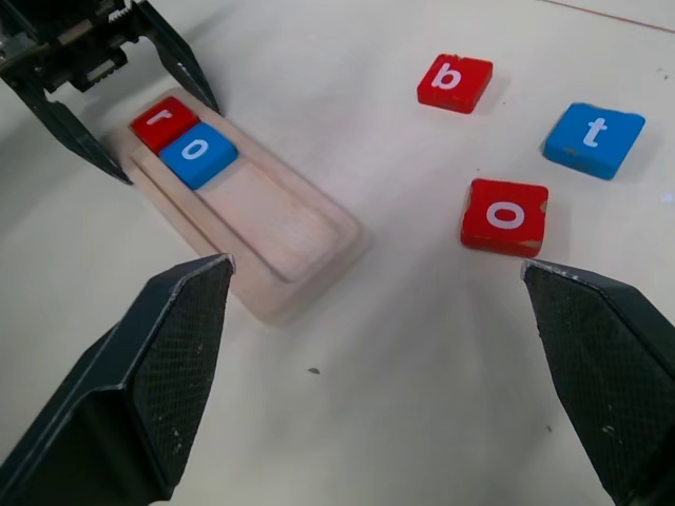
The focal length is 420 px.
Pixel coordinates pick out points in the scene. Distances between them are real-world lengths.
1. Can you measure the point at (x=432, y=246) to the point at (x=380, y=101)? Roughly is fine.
10 centimeters
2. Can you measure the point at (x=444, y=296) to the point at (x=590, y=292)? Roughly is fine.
8 centimeters
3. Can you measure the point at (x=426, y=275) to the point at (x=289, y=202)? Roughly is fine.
7 centimeters
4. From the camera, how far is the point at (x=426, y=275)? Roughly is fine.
16 centimeters
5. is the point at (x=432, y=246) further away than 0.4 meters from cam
No
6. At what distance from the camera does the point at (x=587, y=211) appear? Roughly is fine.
16 centimeters
